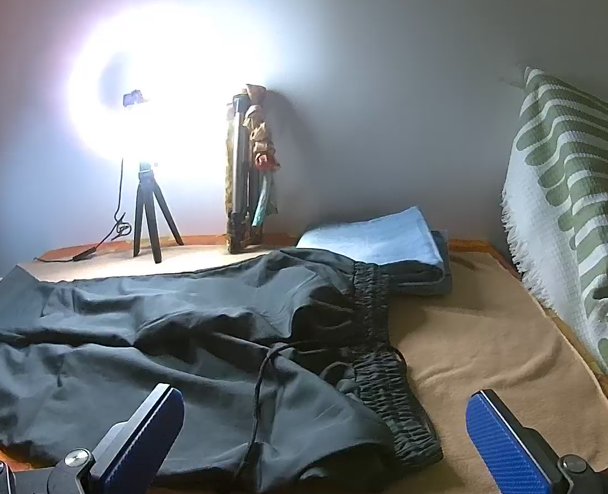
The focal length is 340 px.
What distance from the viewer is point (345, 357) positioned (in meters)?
0.318

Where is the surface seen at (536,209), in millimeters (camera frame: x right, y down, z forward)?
(403, -77, 500)

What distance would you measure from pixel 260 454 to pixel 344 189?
22.76 inches

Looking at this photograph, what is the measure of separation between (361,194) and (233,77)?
36.0 centimetres

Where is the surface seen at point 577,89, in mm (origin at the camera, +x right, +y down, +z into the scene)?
(544, -342, 477)

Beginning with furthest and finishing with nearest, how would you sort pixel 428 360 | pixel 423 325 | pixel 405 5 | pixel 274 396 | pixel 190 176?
pixel 190 176 → pixel 405 5 → pixel 423 325 → pixel 428 360 → pixel 274 396

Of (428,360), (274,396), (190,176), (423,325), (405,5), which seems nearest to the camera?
(274,396)

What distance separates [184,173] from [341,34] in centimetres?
43.2

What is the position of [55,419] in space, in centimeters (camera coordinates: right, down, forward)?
(-24.4, 15.6, 23.4)

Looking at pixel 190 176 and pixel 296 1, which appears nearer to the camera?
pixel 296 1

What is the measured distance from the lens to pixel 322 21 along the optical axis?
0.563 m

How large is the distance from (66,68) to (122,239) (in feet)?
1.534

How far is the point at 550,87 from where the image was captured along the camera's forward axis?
48.1 centimetres

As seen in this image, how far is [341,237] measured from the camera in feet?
2.054

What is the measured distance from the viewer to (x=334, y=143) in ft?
2.204

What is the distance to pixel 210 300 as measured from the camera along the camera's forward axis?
44.4cm

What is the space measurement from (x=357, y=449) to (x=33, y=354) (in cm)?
38.5

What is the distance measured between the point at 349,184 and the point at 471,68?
0.372 metres

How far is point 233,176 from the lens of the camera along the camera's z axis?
2.127 ft

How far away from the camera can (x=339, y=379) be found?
0.295m

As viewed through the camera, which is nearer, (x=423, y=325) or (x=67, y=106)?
(x=423, y=325)

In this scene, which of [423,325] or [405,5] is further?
[405,5]

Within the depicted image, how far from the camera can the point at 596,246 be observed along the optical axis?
364 millimetres
